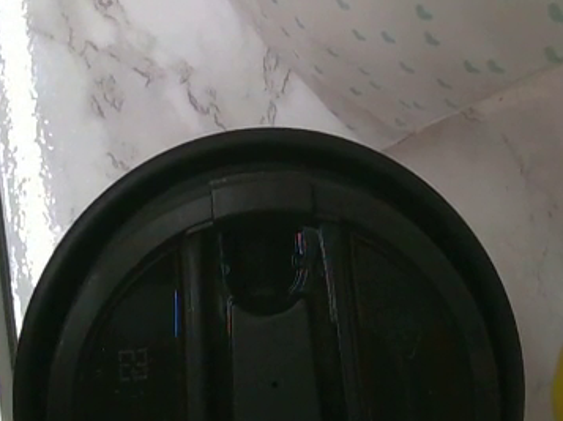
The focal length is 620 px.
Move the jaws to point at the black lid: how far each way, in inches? left: 0.0 in / up: 0.1 in
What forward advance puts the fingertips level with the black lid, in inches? 0.3 in
